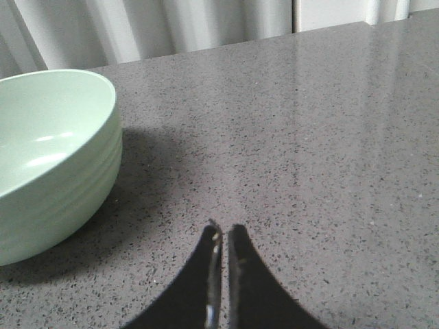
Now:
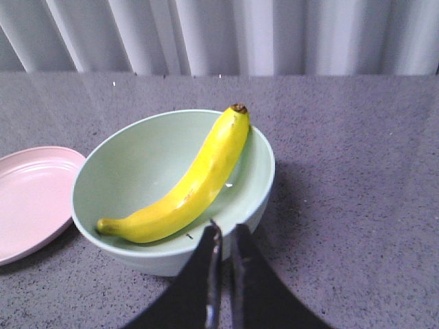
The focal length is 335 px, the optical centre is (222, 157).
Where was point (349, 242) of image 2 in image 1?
[224, 181]
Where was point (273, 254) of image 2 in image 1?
[142, 214]
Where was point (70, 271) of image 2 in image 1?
out of view
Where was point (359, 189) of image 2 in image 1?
[231, 133]
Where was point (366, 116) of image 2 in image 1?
[233, 74]
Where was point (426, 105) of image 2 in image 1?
[285, 56]
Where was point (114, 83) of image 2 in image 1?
out of view
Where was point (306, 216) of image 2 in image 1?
[179, 169]
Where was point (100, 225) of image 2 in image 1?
out of view
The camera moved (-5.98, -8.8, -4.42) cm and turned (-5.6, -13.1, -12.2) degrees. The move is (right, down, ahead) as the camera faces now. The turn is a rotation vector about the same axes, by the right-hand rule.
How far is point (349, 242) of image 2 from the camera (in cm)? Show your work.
In image 1: (224, 181)
Lens distortion: small
With the camera's turn undone = (224, 181) rotated by (5.6, 13.1, 12.2) degrees = (300, 157)
Shift in y = 157 - 242 = -85 px
Pixels from centre = 157 - 157 = 0 px
Depth = (focal length * move down - pixels from centre * move ahead) / shift = (335 * (-8.8) - 0 * (-4.42)) / (-85) = (-2948 - 0) / (-85) = -2948 / (-85) = 34.7 cm
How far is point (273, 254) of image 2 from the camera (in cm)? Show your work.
In image 1: (142, 214)
Lens distortion: small
With the camera's turn undone = (142, 214) rotated by (5.6, 13.1, 12.2) degrees = (214, 170)
Shift in y = 170 - 254 = -84 px
Pixels from centre = 170 - 157 = 13 px
Depth = (focal length * move down - pixels from centre * move ahead) / shift = (335 * (-8.8) - 13 * (-4.42)) / (-84) = (-2948 - (-57.46)) / (-84) = -2890.54 / (-84) = 34.4 cm
